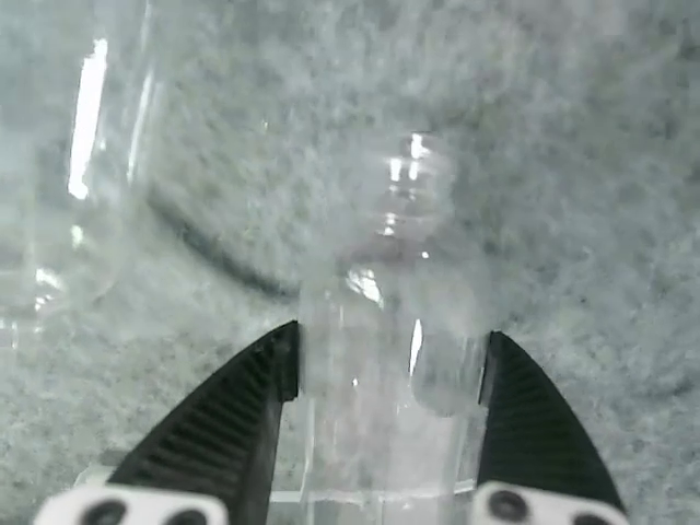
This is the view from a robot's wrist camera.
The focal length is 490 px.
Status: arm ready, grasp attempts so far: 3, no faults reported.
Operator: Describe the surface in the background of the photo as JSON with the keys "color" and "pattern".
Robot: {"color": "grey", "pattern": "mottled"}
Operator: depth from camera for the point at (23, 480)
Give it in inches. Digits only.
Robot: 7.1
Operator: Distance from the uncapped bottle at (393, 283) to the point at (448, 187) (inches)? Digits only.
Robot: 1.1
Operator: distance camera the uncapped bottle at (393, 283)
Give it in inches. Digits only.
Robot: 4.9
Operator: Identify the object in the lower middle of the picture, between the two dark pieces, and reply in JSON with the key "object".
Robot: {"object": "clear plastic bottle"}
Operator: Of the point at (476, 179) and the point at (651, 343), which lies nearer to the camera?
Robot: point at (476, 179)
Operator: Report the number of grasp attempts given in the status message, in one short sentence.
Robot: There have been 3 grasp attempts so far.
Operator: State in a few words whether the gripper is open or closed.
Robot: Partly open, around an object
